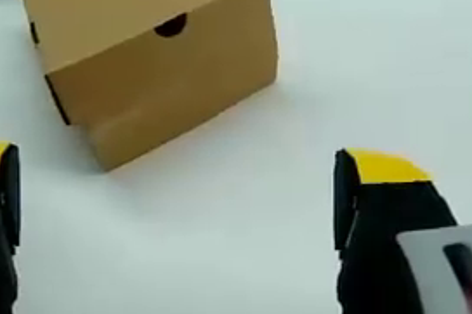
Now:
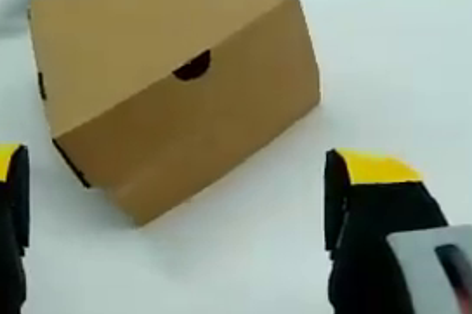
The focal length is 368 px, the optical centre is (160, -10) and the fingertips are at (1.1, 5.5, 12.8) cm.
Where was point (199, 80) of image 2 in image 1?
[175, 38]
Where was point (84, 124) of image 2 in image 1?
[74, 63]
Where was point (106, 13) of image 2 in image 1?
out of view
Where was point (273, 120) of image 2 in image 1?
[235, 88]
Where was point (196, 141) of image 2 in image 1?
[168, 95]
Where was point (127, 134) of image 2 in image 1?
[110, 78]
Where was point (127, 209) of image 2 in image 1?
[101, 150]
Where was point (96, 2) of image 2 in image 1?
out of view
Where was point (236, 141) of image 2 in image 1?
[202, 101]
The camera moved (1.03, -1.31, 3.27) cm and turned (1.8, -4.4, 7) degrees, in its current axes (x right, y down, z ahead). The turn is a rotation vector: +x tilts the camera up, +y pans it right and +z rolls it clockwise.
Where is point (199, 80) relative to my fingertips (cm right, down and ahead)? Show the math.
In image 1: (175, 38)
Lens distortion: small
With the camera's turn undone = (175, 38) rotated by (-1.8, 4.4, -7) degrees = (210, 46)
Shift in y = 46 - 80 = -34 px
Pixels from centre = 46 - (-10) = 56 px
Depth = (focal length * move down - pixels from centre * move ahead) / shift = (368 * (-1.31) - 56 * 3.27) / (-34) = (-482.08 - 183.12) / (-34) = -665.2 / (-34) = 19.6 cm
Right of the camera = (x - centre x) * depth / focal length = (199 - 160) * 19.6 / 368 = 2.1 cm
Down from the camera = (y - centre y) * depth / focal length = (80 - (-10)) * 19.6 / 368 = 4.8 cm
From the fingertips = (right, down, depth) - fingertips = (2.1, 4.8, 19.6) - (1.1, 5.5, 12.8) = (1.0, -0.7, 6.8) cm
Between the fingers? no
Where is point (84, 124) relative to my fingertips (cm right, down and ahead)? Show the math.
In image 1: (74, 63)
Lens distortion: too large to triangulate
Depth ~ 16.9 cm
Right of the camera ~ -3.7 cm
Down from the camera ~ 6.5 cm
From the fingertips = (right, down, depth) - fingertips = (-3.7, 6.5, 16.9) - (1.1, 5.5, 12.8) = (-4.8, 1.0, 4.1) cm
Between the fingers? no
